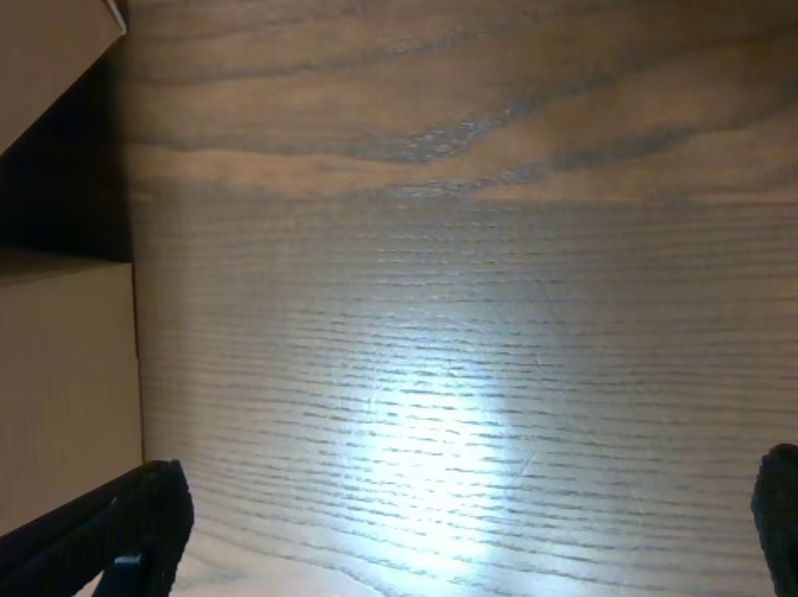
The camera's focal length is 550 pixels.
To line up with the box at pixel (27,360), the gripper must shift left.
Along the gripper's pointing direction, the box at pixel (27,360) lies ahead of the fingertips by 10 cm.
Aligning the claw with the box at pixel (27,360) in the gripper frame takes 16 cm to the left and 3 cm down.
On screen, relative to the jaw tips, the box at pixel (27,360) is higher.
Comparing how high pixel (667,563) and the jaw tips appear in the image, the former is lower.
